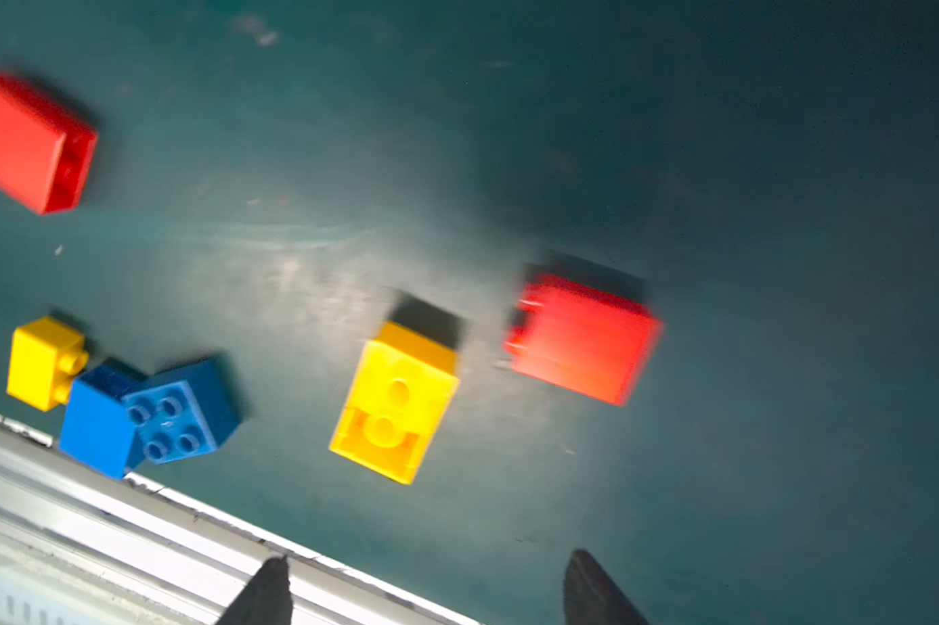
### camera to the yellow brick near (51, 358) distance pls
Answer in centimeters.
19.3

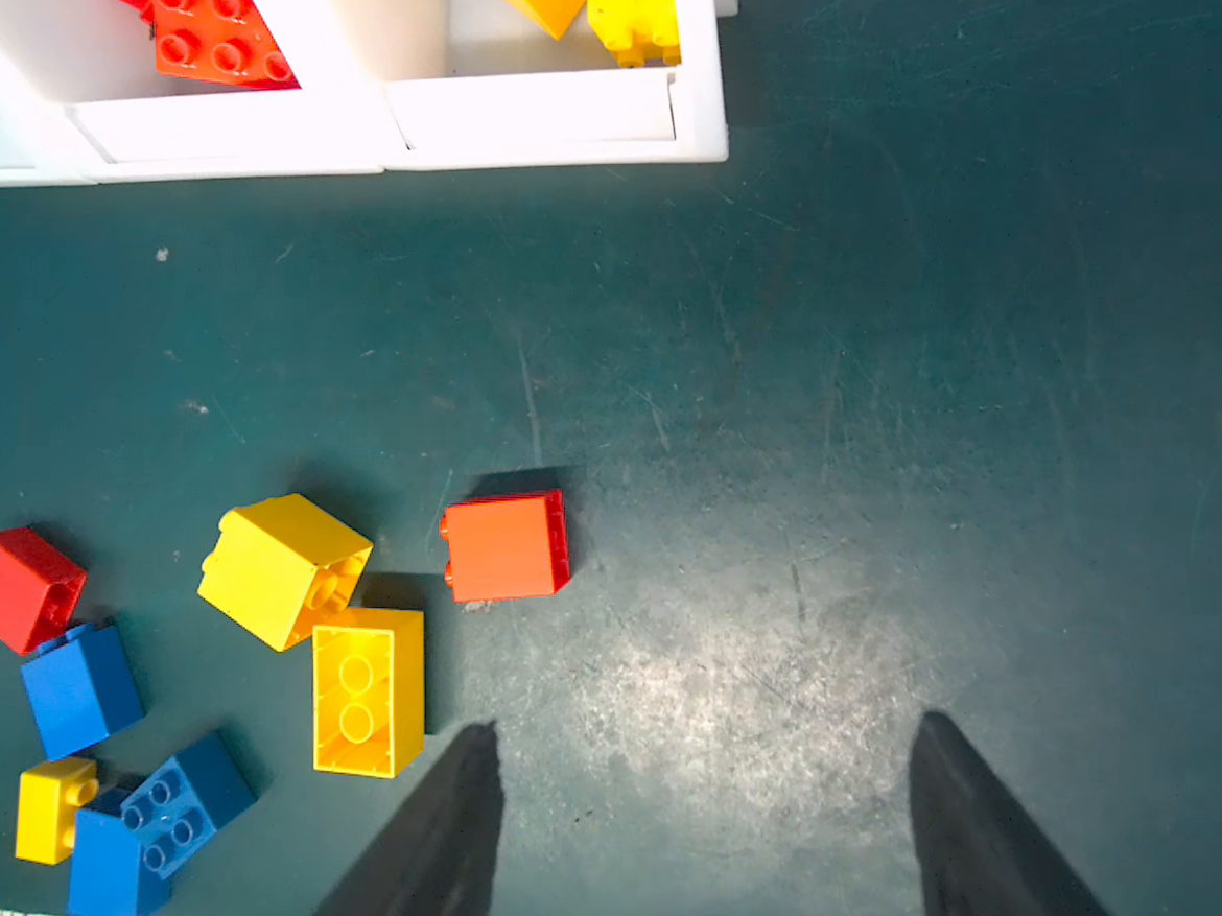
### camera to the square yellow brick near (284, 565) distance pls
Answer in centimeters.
24.5

